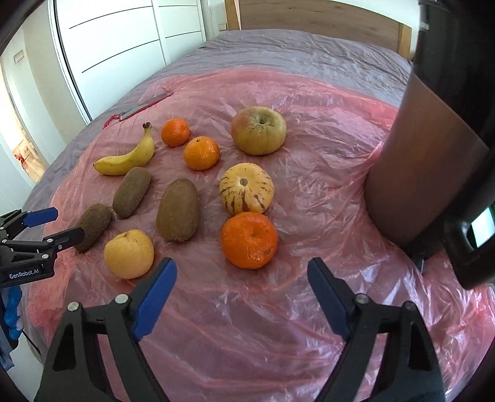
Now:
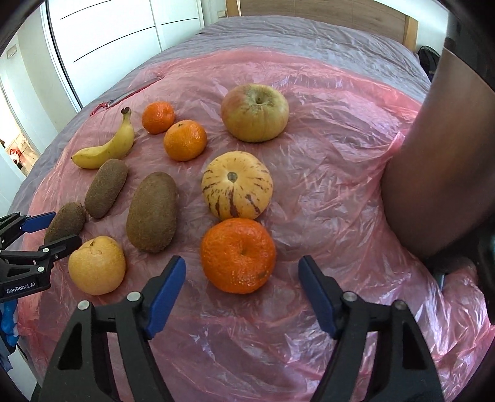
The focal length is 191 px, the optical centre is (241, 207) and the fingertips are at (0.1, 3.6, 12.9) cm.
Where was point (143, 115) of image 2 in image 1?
[162, 130]
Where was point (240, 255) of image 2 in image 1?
[252, 236]
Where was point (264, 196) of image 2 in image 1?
[268, 196]
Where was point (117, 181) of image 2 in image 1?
[142, 186]
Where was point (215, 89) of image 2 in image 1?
[223, 108]
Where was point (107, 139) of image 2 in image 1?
[127, 149]
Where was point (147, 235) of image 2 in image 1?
[176, 226]
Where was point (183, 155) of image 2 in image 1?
[201, 166]
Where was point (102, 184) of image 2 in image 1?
[130, 187]
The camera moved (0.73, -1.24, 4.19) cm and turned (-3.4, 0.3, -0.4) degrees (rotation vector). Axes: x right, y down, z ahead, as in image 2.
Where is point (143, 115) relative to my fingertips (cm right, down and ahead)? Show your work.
Match in image 1: (162, 130)
Lens distortion: too large to triangulate
Estimated depth ≈ 20.0 cm
Right of the camera ≈ -12.6 cm
Down from the camera ≈ -11.8 cm
Offset = (right, down, depth) - fingertips = (-12.6, -11.8, 20.0) - (0.1, 3.6, 12.9) = (-12.7, -15.4, 7.1) cm
Between the fingers? no
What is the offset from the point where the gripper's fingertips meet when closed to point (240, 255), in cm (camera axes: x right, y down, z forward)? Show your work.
Match in image 1: (252, 236)
Lens distortion: small
Corrected for the turn = (252, 236) rotated by (3.4, -0.3, 0.4) degrees = (251, 225)
Shift in y = 225 - 255 = -30 px
Pixels from centre = 225 - 207 = 18 px
Depth = (focal length · move down - pixels from centre · move ahead) / shift = (191 · (-1.24) - 18 · 4.19) / (-30) = (-236.84 - 75.42) / (-30) = -312.26 / (-30) = 10.4 cm
Right of the camera = (x - centre x) · depth / focal length = (240 - 241) · 10.4 / 191 = -0.1 cm
Down from the camera = (y - centre y) · depth / focal length = (255 - 207) · 10.4 / 191 = 2.6 cm
Offset = (right, down, depth) - fingertips = (-0.1, 2.6, 10.4) - (0.1, 3.6, 12.9) = (-0.2, -1.0, -2.5) cm
Between the fingers? maybe
